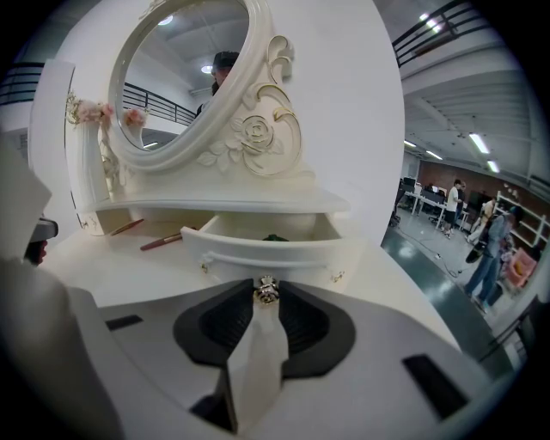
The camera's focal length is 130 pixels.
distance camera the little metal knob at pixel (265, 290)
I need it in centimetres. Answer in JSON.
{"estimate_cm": 10.0}
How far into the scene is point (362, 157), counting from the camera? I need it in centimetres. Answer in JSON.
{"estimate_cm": 24.2}
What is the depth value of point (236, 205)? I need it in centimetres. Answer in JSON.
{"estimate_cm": 14.1}
